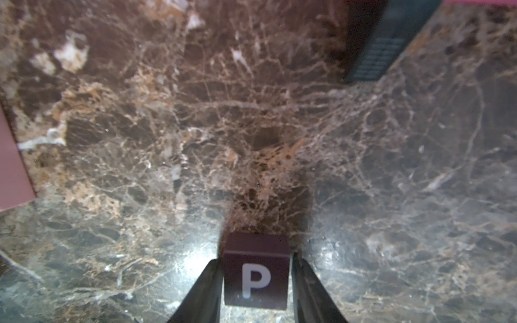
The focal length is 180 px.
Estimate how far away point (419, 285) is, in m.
0.094
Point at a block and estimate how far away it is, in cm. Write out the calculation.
Position in the image: (255, 255)
Endpoints: (224, 268), (288, 273)
Apparent size = sqrt((288 - 224)^2 + (273 - 268)^2) = 64 px
Actual size ≈ 2.9 cm
Distance = focal length * actual size / apparent size = 180 * 2.9 / 64 = 8.2 cm
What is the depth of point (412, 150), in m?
0.080
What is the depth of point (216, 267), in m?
0.086
